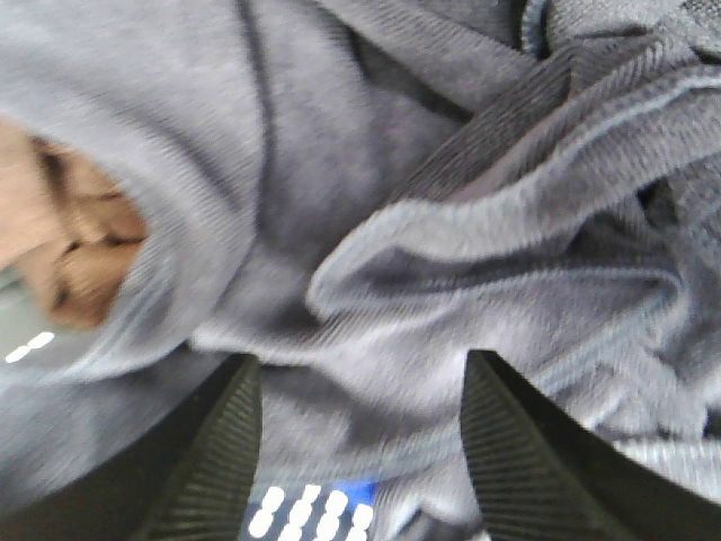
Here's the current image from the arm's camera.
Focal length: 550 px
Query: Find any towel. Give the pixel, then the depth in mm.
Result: (473, 259), 159 millimeters
